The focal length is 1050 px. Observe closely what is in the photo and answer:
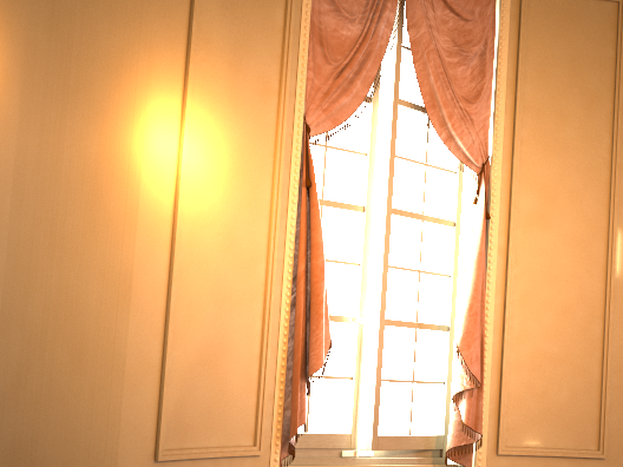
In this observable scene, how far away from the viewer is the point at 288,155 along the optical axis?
527cm

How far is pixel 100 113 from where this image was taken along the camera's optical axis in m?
4.20

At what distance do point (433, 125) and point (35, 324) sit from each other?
9.36 ft

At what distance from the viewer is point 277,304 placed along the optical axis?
5180 millimetres

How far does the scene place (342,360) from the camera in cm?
571

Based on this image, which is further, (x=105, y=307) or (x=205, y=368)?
(x=205, y=368)

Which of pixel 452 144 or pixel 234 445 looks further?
pixel 452 144

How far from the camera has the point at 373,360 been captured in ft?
18.7

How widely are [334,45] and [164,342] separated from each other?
6.17 feet

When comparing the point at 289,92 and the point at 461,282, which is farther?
the point at 461,282

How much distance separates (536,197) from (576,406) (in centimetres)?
126

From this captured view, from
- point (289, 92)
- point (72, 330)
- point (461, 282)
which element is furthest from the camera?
point (461, 282)

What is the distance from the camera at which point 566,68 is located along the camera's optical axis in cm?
625

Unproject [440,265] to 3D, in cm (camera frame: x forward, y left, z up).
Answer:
(610, -76, -19)

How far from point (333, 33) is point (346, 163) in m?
0.73

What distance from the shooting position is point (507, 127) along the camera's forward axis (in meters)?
6.10

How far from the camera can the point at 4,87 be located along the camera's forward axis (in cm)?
357

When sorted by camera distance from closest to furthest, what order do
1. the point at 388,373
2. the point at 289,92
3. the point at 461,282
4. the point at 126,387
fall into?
1. the point at 126,387
2. the point at 289,92
3. the point at 388,373
4. the point at 461,282

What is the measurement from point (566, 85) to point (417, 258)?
56.0 inches

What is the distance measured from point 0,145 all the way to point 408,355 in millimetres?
2970

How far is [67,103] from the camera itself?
3988 mm

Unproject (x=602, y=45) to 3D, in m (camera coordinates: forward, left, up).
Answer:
(6.32, -1.77, 1.15)

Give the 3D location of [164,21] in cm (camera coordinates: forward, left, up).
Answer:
(459, 63, 91)
